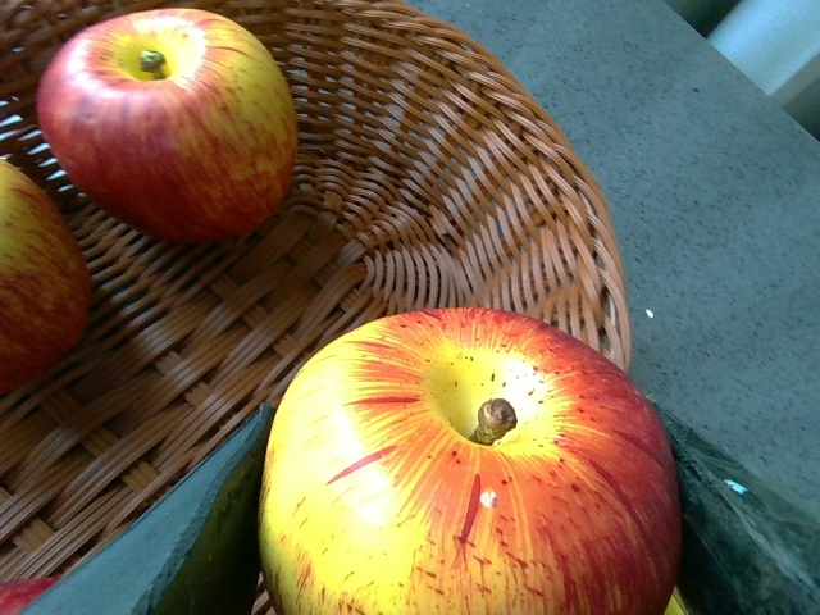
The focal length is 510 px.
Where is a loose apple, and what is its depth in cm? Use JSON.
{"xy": [168, 122], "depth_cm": 13.5}
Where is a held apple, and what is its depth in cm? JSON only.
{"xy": [474, 475], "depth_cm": 6.6}
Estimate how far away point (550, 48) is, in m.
0.322
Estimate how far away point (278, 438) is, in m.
0.080
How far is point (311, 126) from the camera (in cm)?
21.3
